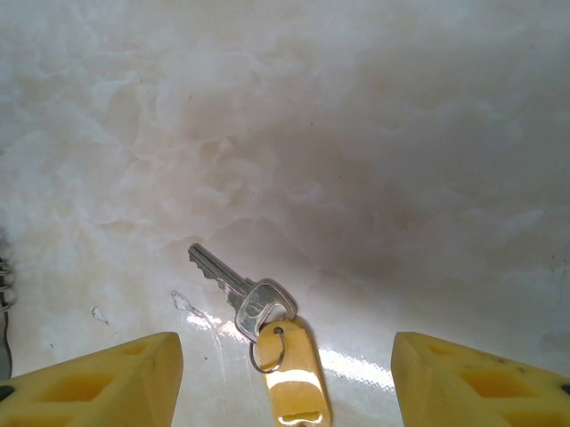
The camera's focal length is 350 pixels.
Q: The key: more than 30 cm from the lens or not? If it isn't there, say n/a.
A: Nope.
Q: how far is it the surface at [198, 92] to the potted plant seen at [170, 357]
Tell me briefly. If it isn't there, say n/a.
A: n/a
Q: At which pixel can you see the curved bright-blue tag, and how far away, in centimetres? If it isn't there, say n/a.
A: n/a
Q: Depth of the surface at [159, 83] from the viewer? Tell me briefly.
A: Approximately 15.0 cm.
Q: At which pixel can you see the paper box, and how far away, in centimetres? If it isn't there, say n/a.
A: n/a
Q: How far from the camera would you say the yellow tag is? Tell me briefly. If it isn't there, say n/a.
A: That's 13.2 cm.
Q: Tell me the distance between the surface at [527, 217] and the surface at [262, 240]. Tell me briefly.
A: Around 8.9 cm.
